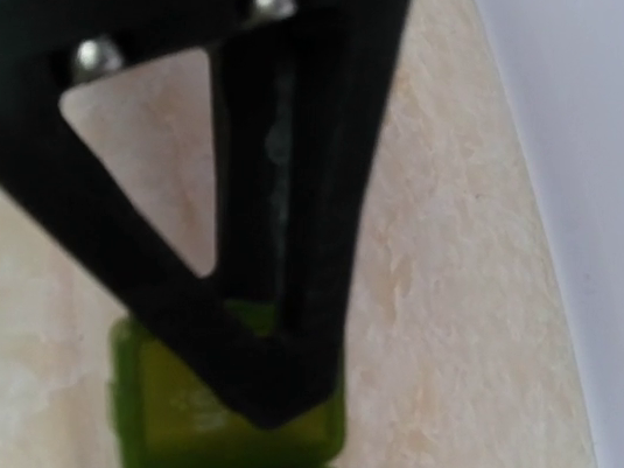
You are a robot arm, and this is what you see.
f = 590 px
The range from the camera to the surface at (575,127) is 0.512 m.
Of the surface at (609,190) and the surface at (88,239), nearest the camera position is the surface at (88,239).
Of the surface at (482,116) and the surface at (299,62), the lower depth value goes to the surface at (299,62).
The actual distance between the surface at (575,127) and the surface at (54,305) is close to 0.466 m.
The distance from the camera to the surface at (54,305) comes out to 0.217 m.
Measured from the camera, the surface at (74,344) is 0.217 m away.
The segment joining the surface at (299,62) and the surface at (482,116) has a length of 0.428 m.
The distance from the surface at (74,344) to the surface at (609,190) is 0.451 m.
